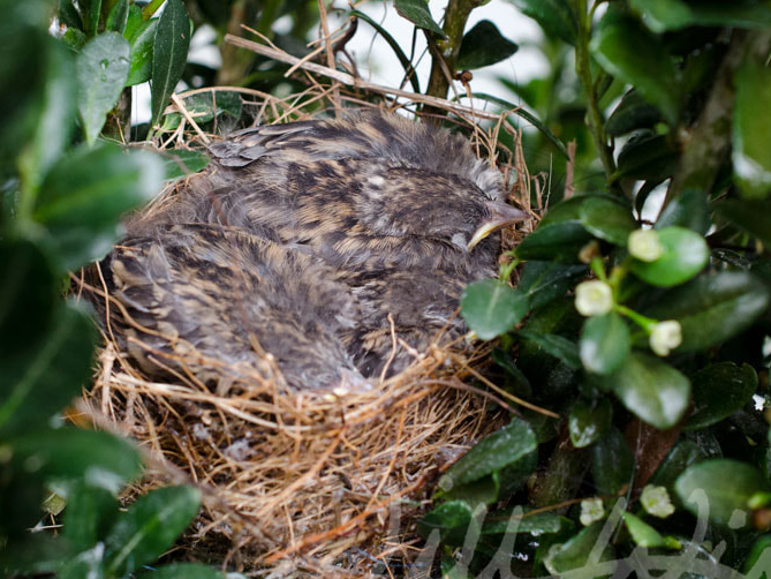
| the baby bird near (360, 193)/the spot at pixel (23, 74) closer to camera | spot at pixel (23, 74) |
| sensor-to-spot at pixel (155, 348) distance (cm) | 18.3 |
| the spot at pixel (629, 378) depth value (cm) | 13.4 |
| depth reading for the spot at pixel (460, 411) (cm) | 18.5 |
